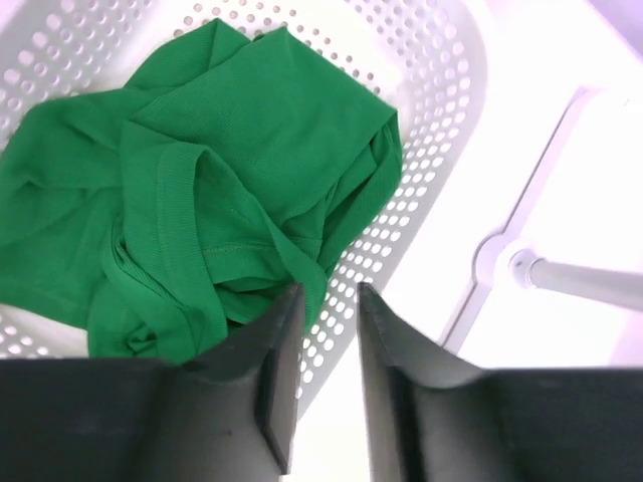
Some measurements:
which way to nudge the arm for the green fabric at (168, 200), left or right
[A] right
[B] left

B

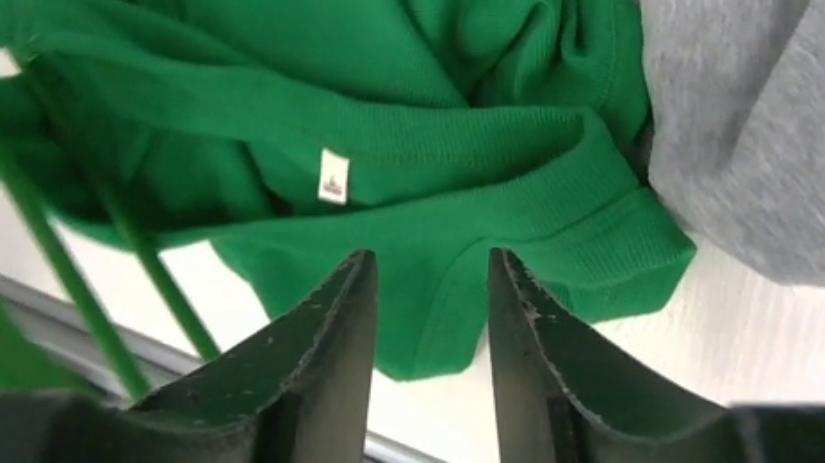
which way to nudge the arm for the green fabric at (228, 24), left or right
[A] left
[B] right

A

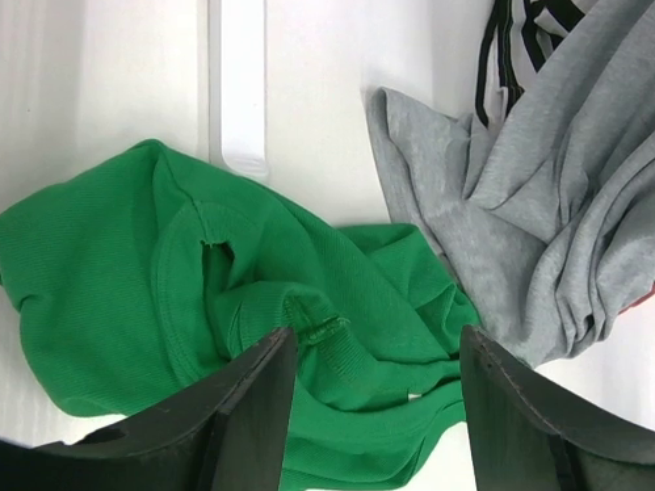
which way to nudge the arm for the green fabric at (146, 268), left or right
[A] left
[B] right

A

